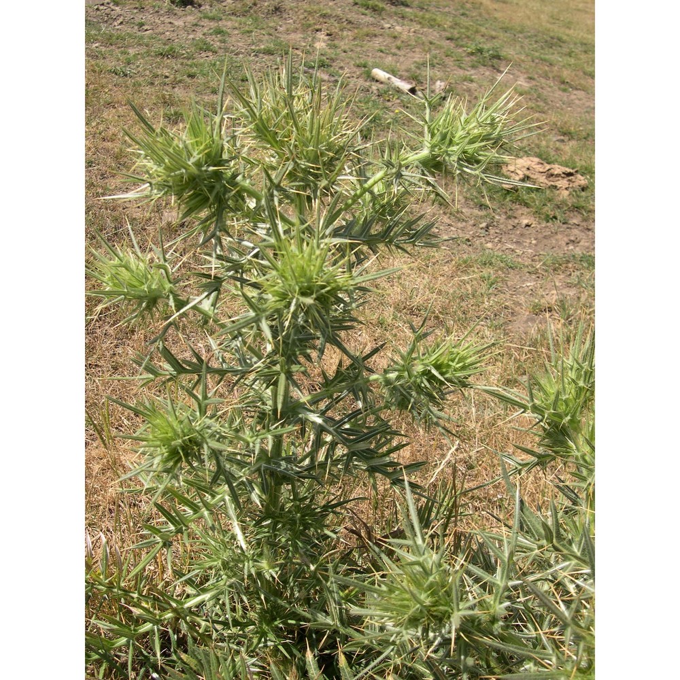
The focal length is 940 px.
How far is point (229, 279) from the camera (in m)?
1.973
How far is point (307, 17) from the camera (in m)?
4.541
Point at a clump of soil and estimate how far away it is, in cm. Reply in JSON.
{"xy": [545, 175], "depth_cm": 391.9}
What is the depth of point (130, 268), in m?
1.967
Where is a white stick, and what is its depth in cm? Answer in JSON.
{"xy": [393, 81], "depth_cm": 414.2}
